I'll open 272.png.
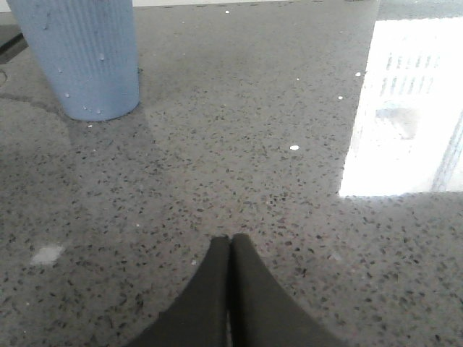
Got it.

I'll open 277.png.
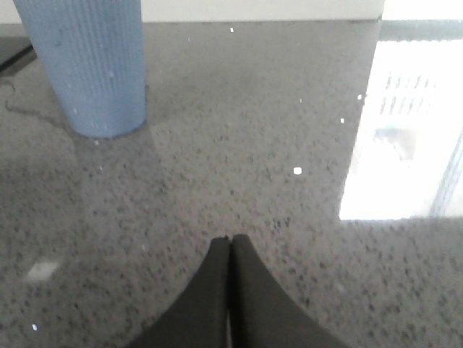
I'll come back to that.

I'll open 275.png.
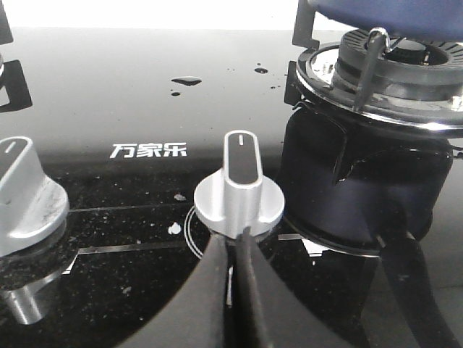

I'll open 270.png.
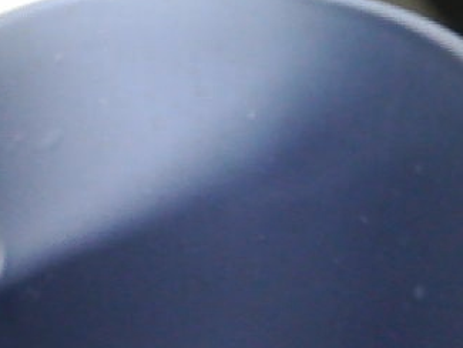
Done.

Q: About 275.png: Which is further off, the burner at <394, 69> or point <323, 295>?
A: The burner at <394, 69>
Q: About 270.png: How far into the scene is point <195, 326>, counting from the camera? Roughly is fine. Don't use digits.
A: Fourteen centimetres
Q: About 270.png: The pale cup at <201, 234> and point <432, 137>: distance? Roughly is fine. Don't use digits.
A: Five centimetres
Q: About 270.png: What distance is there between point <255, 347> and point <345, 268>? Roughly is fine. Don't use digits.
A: Three centimetres
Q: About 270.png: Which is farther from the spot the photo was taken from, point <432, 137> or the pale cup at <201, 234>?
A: The pale cup at <201, 234>
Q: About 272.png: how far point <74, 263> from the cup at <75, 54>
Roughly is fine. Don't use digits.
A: Thirteen centimetres
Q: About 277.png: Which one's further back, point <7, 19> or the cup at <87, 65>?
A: Point <7, 19>
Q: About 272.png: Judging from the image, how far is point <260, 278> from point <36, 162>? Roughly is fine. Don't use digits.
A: Nineteen centimetres
